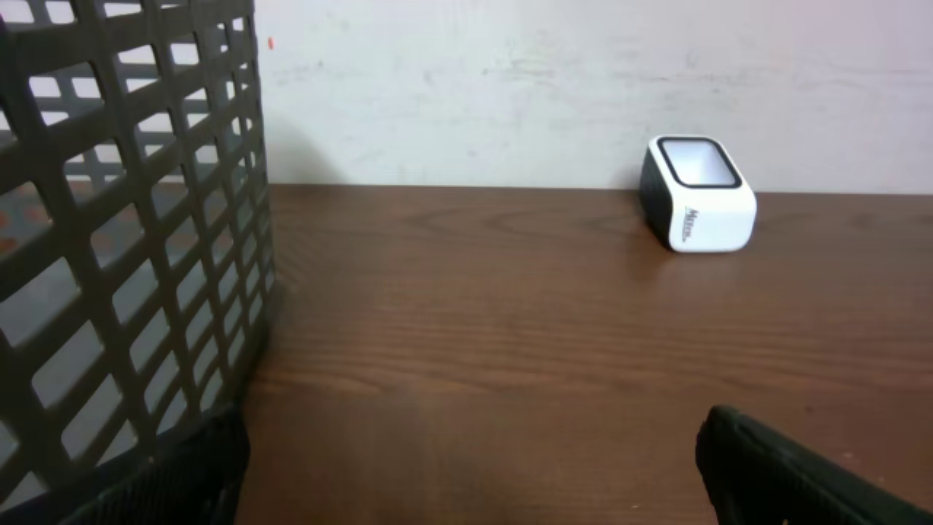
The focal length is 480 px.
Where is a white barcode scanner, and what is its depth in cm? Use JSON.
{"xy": [694, 191], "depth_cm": 46.4}
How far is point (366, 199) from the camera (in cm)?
57.9
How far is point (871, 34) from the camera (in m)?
0.532
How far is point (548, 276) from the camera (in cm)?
44.7
